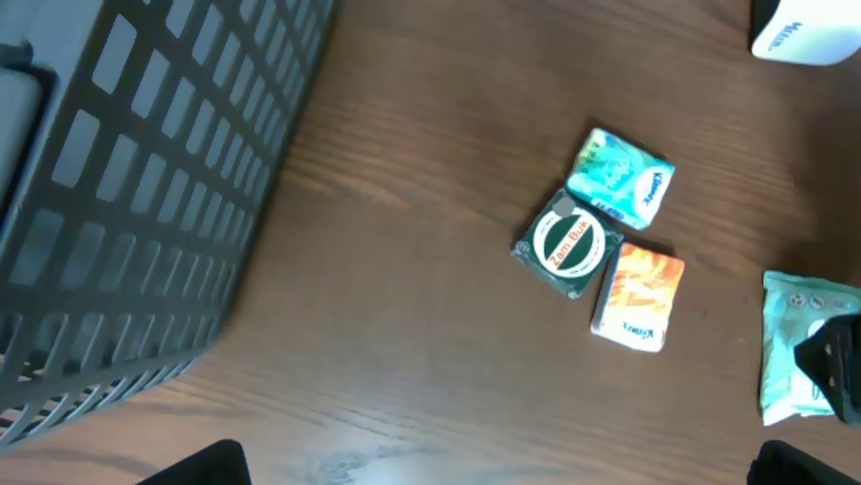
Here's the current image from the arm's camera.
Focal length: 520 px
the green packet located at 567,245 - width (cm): 6.4
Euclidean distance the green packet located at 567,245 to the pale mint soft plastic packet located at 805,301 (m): 0.203
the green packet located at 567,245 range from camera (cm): 40.0
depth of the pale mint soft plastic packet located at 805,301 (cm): 42.0
